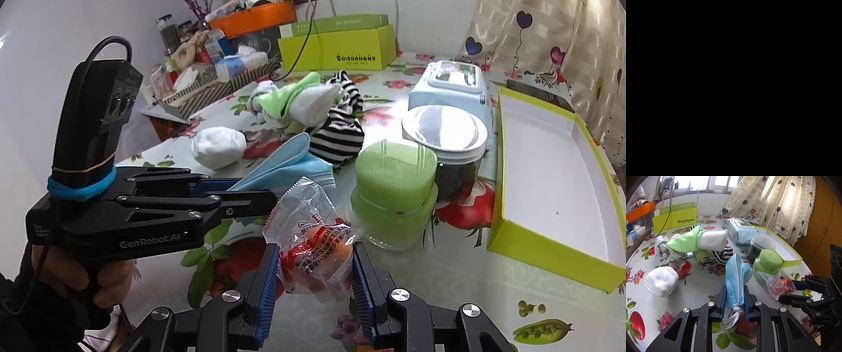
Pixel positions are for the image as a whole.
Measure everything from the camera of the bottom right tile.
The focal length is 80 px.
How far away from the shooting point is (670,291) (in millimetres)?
95

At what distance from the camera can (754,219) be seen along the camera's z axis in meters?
0.601

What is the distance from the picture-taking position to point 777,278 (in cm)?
12.3

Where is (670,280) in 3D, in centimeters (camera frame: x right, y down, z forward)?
(-9.9, 2.2, 10.1)

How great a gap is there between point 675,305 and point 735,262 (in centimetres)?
13.1

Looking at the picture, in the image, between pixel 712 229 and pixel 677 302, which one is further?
pixel 712 229

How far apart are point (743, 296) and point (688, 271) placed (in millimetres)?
134

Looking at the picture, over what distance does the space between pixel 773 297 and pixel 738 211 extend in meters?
0.645

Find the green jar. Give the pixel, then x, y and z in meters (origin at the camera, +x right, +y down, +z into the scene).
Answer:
(767, 262), at (0.065, -0.008, 0.146)

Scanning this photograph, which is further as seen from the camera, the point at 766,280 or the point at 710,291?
the point at 710,291

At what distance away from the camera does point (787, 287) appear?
0.109 meters

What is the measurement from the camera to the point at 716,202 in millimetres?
467

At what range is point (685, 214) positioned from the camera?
311 millimetres

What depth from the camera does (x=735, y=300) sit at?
96mm

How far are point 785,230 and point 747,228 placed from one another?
759 millimetres

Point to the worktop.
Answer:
(701, 288)

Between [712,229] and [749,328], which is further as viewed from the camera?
[712,229]

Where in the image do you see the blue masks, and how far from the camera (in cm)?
[736, 278], 11.1 cm

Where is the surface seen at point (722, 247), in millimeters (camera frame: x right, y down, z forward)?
(-21, -38, 154)

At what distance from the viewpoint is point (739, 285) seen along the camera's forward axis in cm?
10.5
